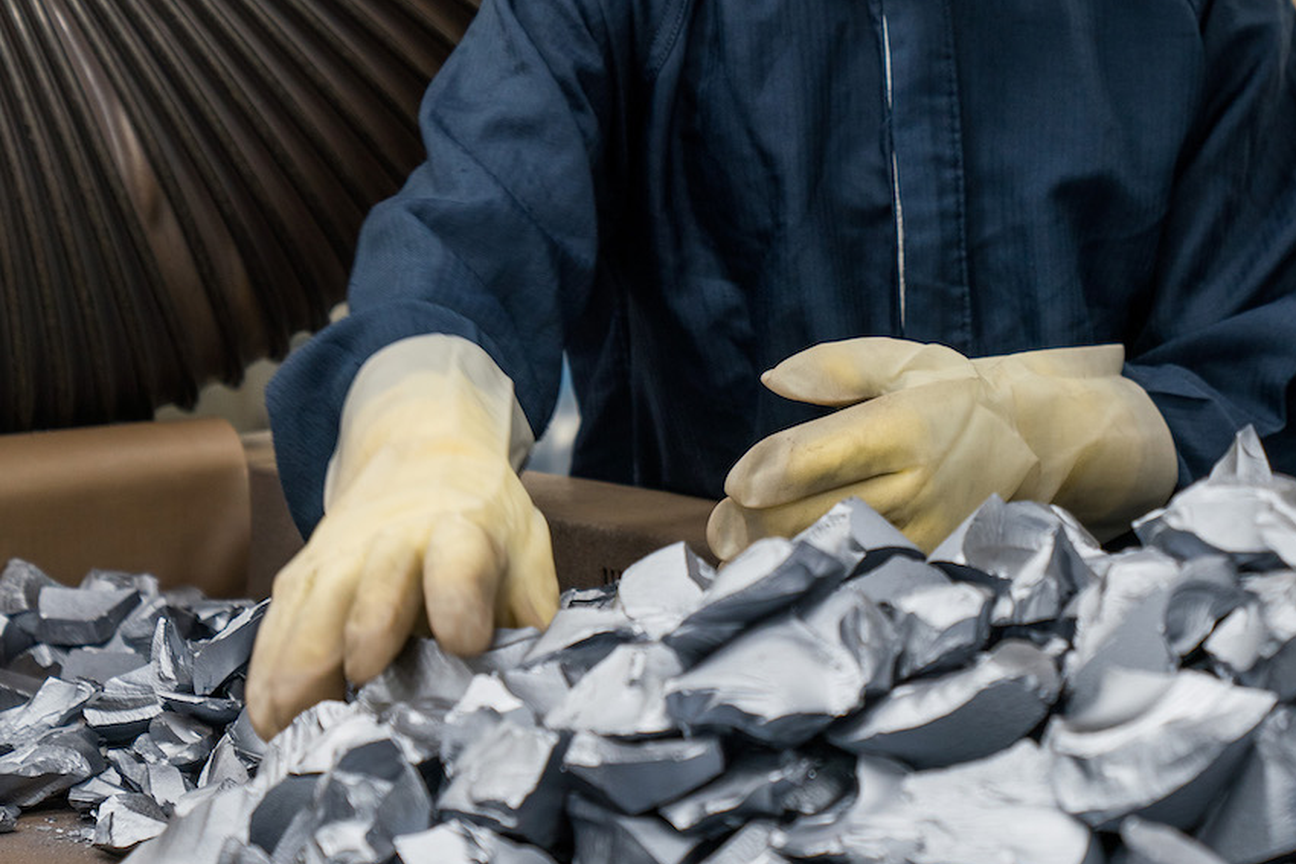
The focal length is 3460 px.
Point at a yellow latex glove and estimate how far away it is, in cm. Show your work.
Position in the image: (949, 439)
Opposite edges: (729, 474), (1168, 430)
Size in the image = √((1168 - 729)² + (474 - 430)²) = 441 px
True size ≈ 19.2 cm
Distance = focal length · true size / size in the image = 3460 · 19.2 / 441 = 150.6 cm
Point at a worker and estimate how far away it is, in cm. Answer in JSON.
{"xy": [843, 86], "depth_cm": 166.6}
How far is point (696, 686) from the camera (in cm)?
123.6
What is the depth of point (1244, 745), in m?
1.19
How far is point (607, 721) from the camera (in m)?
1.24
